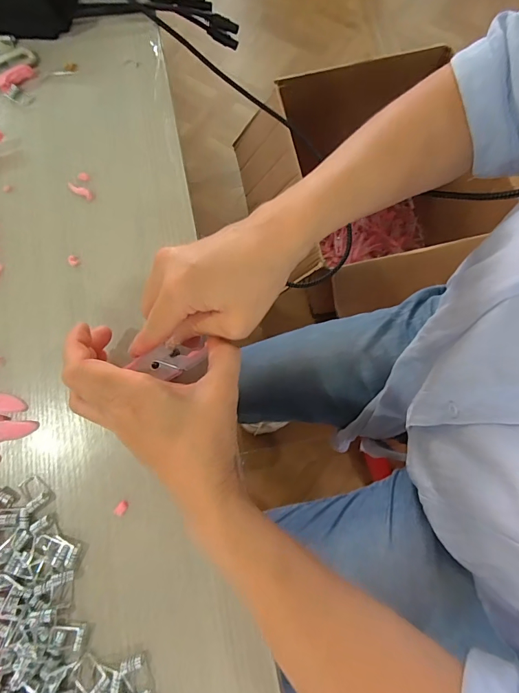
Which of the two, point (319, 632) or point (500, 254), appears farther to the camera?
point (500, 254)

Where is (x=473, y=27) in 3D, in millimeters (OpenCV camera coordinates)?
(701, -1045, 1233)

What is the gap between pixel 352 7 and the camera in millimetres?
1214

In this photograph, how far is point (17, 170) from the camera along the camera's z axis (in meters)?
0.34

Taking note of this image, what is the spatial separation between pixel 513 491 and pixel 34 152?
442mm

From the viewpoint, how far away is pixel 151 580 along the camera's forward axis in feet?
0.92

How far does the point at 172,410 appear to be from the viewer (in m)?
0.23

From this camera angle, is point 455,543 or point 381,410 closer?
point 455,543

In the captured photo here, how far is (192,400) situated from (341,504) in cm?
23.6

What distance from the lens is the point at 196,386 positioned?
0.24 meters

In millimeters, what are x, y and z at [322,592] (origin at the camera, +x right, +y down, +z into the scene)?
(34, 133, 225)

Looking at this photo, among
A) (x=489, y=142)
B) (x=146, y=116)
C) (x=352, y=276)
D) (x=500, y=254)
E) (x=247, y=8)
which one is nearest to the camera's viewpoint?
(x=500, y=254)

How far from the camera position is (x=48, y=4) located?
0.33 meters

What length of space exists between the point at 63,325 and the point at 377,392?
344 millimetres

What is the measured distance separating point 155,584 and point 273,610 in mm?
106

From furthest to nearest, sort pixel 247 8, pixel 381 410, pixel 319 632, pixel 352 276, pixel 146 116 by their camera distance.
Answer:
pixel 247 8 > pixel 352 276 > pixel 381 410 > pixel 146 116 > pixel 319 632

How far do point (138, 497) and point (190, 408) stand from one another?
100 mm

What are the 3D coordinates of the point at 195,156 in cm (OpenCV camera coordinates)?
(-20.1, -59.8, 119.9)

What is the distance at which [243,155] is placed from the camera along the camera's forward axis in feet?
2.86

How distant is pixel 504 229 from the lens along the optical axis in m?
0.24

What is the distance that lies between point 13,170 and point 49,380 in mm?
195

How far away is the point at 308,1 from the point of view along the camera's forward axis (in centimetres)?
125.3

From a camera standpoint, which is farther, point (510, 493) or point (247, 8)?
point (247, 8)
